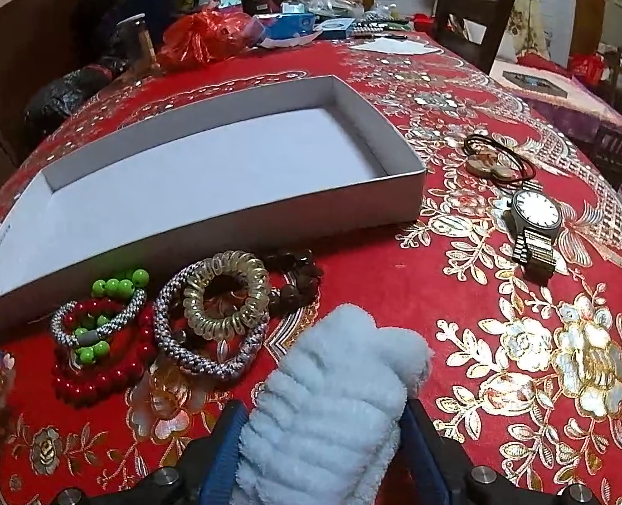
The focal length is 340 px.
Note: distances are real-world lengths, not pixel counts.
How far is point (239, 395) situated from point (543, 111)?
1.863 metres

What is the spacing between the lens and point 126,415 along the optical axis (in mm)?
127

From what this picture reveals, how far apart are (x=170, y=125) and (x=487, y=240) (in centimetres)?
30.6

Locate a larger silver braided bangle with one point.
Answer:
(203, 339)

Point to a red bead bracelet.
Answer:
(103, 373)

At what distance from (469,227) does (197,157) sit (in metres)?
0.225

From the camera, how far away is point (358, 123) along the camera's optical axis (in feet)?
0.912

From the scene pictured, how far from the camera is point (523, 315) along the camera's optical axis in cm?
14.2

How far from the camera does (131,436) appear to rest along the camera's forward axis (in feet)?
0.391

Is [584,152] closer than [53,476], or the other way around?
[53,476]

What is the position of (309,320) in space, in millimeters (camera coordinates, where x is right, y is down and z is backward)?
(-1, 31, -153)

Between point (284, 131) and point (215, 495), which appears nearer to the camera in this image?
point (215, 495)

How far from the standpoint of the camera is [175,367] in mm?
142

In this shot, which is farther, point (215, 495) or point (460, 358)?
point (460, 358)

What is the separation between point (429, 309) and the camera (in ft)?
0.495

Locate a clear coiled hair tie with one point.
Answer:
[226,289]

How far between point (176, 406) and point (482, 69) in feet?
2.454

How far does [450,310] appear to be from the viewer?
14.9 cm

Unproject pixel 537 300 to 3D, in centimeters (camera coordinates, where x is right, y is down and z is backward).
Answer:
(11.5, 1.9, -14.7)

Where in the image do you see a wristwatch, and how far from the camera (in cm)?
(535,222), 17.2 cm

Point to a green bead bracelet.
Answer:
[120,284]

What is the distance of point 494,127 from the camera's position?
0.294 metres

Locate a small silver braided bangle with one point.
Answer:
[97,317]
